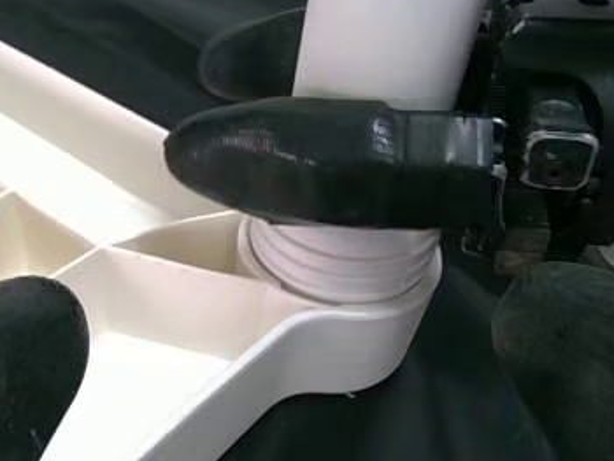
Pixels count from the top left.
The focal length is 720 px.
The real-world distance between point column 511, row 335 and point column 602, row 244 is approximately 73 millimeters.
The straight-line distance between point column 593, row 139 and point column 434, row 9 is 38 millimeters.
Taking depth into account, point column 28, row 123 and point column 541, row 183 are 179 millimeters apart.
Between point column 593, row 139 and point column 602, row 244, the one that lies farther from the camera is point column 602, row 244.
